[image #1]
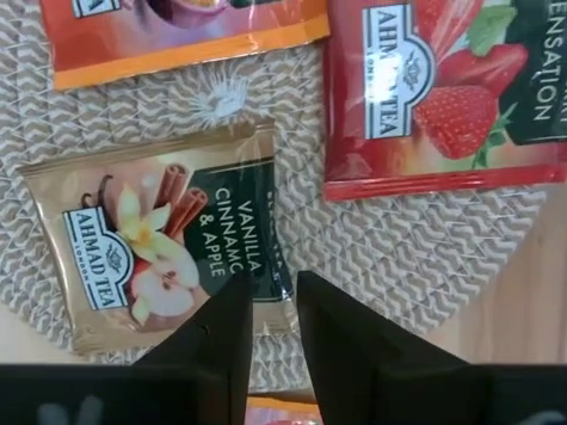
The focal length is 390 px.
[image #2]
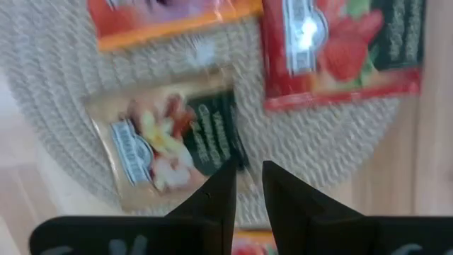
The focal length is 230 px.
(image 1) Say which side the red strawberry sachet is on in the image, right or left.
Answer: right
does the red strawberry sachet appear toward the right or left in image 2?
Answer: right
